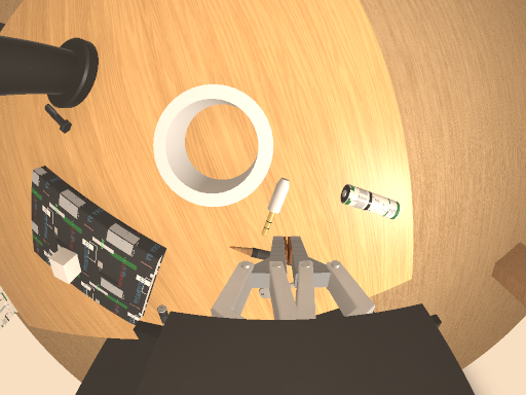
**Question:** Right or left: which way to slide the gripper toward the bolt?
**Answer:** Left.

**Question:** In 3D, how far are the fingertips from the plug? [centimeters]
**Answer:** Looks like 8.6 cm.

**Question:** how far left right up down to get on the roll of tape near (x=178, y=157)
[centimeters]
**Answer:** Jog 9.4 cm left and 4.0 cm up.

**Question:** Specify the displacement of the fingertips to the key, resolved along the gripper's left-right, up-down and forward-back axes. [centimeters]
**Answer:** That's 1.4 cm left, 13.0 cm down and 8.9 cm forward.

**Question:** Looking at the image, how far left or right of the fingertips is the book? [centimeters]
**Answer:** Roughly 22.8 cm left.

